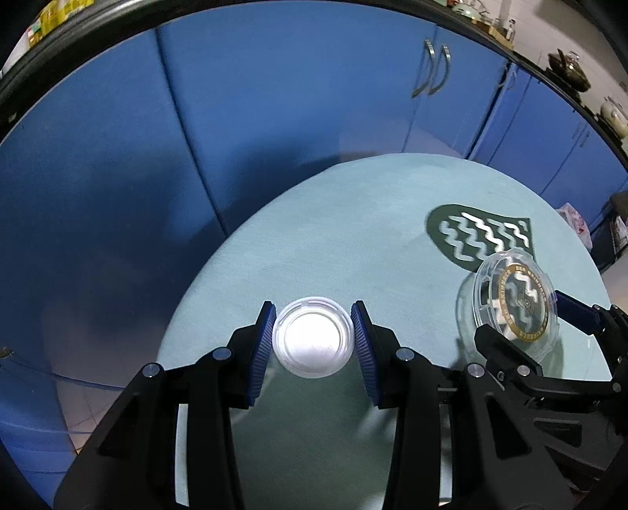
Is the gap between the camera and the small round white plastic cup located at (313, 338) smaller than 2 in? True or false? False.
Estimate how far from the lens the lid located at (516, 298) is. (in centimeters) 14.8 cm.
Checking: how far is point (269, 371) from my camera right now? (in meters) 0.126 m.
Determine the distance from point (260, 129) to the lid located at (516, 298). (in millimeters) 273 mm.
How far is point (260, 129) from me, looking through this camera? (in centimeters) 19.7 cm.
